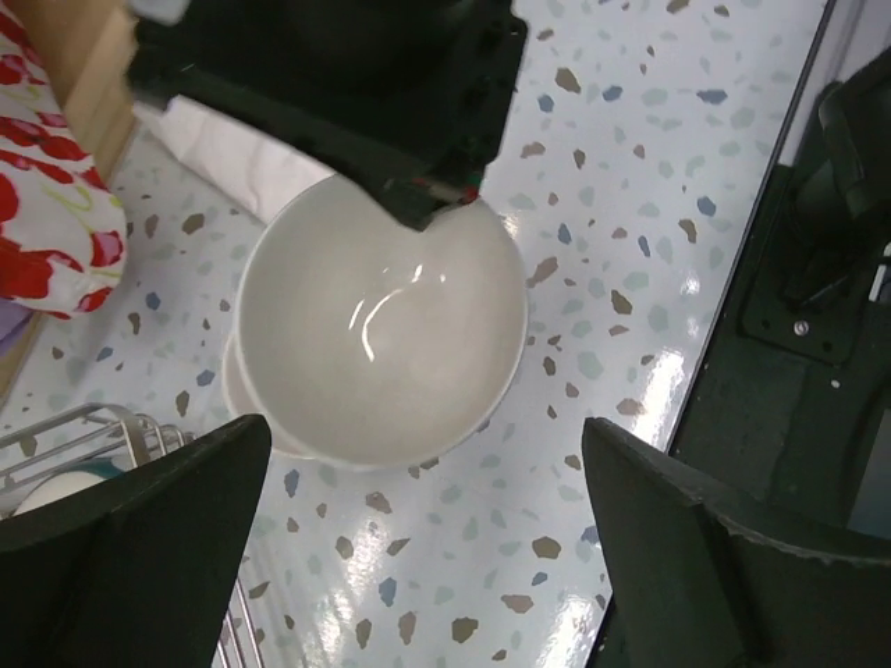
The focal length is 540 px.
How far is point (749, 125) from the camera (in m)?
0.40
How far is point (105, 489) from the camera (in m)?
0.09
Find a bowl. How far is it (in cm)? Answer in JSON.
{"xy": [379, 337], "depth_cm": 25.9}
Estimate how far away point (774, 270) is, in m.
0.37
